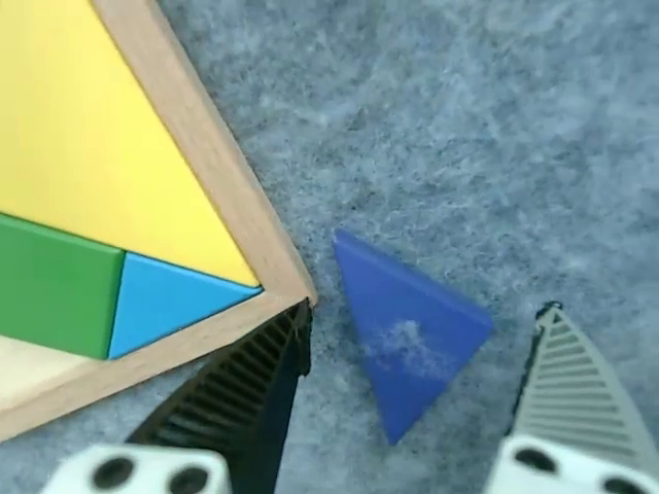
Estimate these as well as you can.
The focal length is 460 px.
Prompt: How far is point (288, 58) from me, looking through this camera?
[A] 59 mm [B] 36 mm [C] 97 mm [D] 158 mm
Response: C

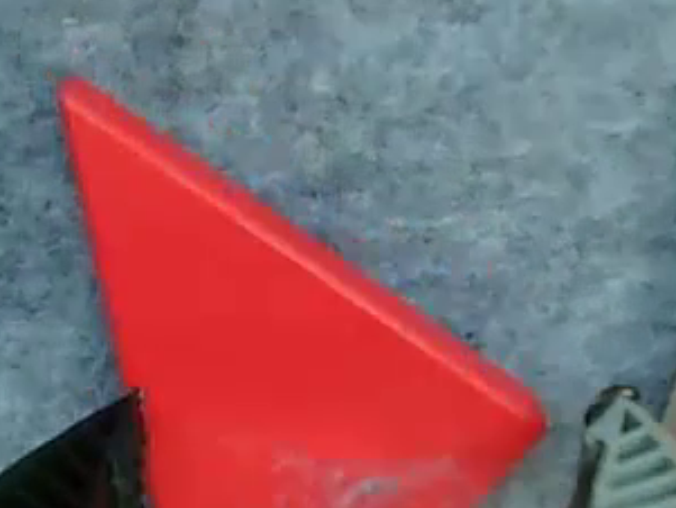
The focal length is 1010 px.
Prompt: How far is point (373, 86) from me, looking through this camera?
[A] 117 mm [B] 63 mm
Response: A

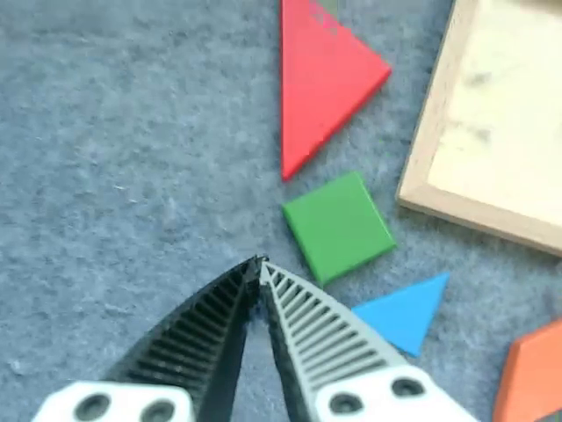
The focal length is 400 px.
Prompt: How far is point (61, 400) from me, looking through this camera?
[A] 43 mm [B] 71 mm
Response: B

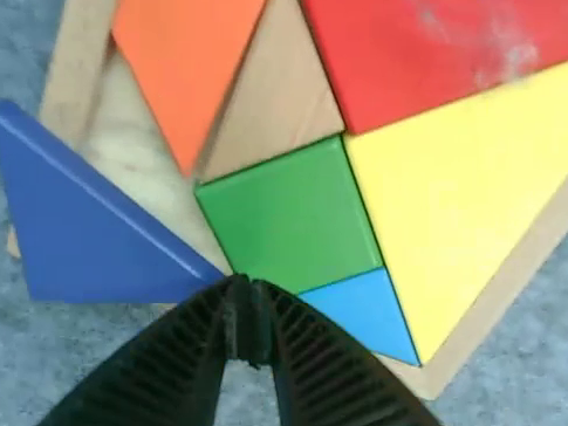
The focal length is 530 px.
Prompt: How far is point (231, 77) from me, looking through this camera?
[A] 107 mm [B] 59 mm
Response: A

